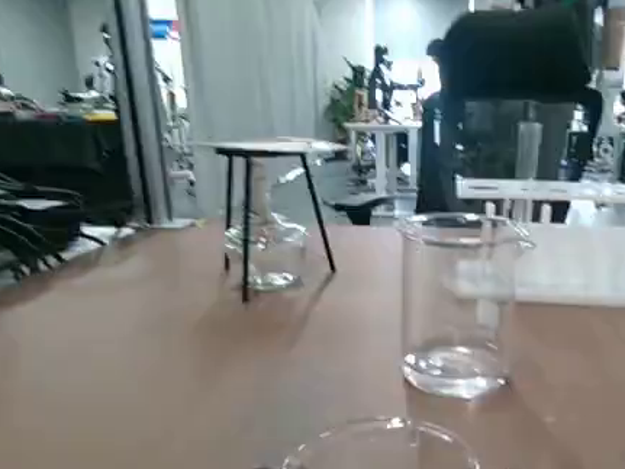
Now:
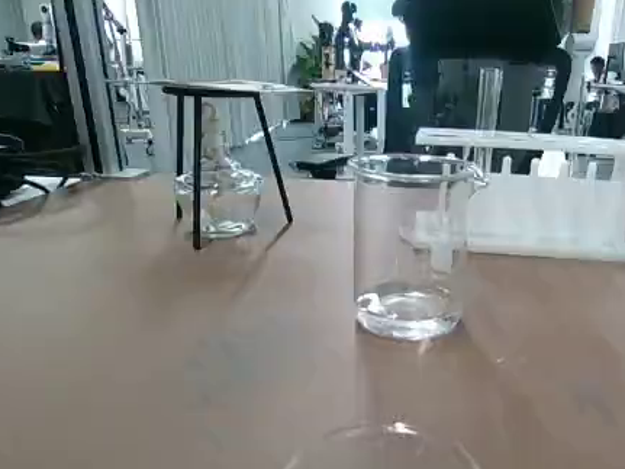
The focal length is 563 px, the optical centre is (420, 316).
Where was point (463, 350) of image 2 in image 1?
[511, 408]
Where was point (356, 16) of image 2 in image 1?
[386, 58]
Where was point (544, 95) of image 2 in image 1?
[573, 127]
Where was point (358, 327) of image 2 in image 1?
[406, 384]
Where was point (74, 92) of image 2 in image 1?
[129, 149]
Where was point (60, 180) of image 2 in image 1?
[114, 232]
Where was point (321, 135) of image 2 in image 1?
[354, 172]
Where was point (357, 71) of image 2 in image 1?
[388, 110]
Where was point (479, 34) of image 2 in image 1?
[510, 76]
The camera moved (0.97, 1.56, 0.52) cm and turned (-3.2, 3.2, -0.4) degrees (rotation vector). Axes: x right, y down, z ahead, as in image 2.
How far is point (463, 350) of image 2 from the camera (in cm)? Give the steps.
In image 1: (511, 408)
Lens distortion: small
Without the rotation = (511, 408) rotated by (3.2, -3.2, 0.4) degrees = (478, 376)
Parallax in y = 376 - 350 = 26 px
Pixels from centre = 376 - 316 = 60 px
Depth = (focal length × move down - pixels from centre × move ahead) / parallax = (563 × 1.56 - 60 × 0.52) / 26 = (878.28 - 31.2) / 26 = 847.08 / 26 = 32.6 cm
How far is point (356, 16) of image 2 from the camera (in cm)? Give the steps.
In image 1: (386, 58)
Lens distortion: small
Without the rotation = (386, 58) rotated by (3.2, -3.2, 0.4) degrees = (355, 17)
Parallax in x = 355 - 356 = -1 px, too small to triangulate
Estimated depth ≈ 530.7 cm
